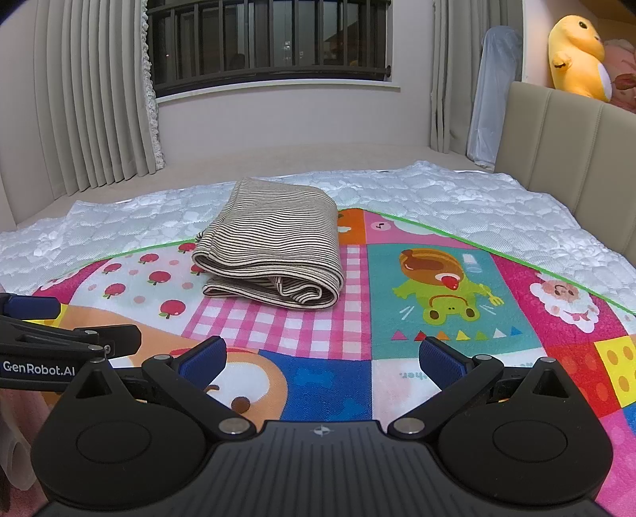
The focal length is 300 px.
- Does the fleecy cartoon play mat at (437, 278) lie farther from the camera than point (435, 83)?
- Nope
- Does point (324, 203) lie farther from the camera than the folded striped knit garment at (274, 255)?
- Yep
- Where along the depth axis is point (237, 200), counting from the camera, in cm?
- 39.2 centimetres.
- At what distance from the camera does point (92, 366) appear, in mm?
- Close to 62 millimetres.
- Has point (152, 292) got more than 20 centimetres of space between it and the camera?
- Yep
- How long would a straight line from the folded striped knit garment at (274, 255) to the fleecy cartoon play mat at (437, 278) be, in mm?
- About 200 millimetres, straight-line.
